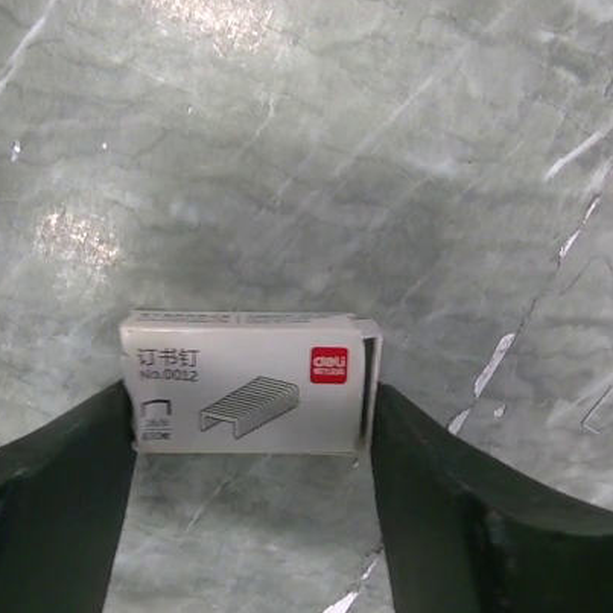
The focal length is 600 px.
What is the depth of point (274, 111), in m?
0.13
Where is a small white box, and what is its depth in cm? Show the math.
Location: (219, 381)
Endpoints: (125, 381), (376, 383)
Apparent size = √((376 - 125)² + (383 - 381)²) = 251 px
Real size ≈ 5.6 cm
Distance = focal length × real size / apparent size = 600 × 5.6 / 251 = 13.4 cm
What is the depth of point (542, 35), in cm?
12.7
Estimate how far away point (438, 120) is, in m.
0.13
